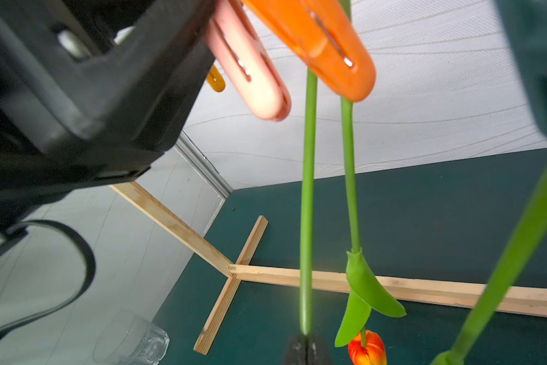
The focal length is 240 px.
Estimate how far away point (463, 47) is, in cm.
34.8
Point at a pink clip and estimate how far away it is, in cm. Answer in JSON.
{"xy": [250, 72], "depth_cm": 9.0}
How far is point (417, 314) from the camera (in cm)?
31.4
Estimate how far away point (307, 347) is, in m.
0.085
